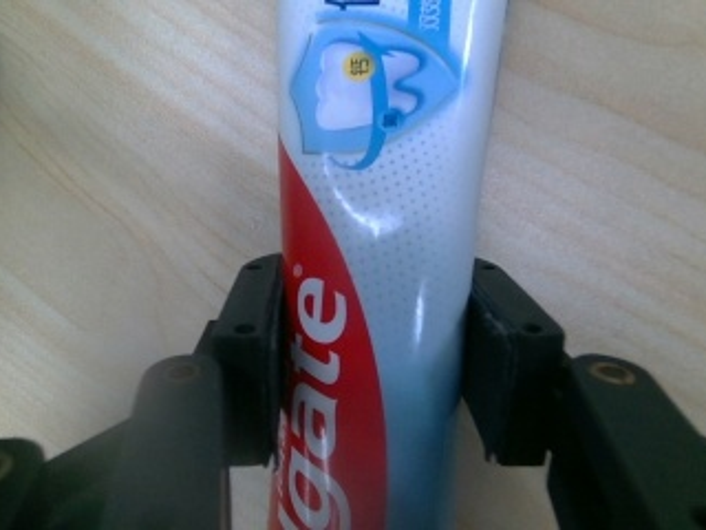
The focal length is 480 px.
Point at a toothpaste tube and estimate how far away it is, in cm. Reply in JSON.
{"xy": [387, 60], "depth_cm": 7.1}
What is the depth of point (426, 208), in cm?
7.2
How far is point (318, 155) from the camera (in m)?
0.073
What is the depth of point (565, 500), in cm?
6.6
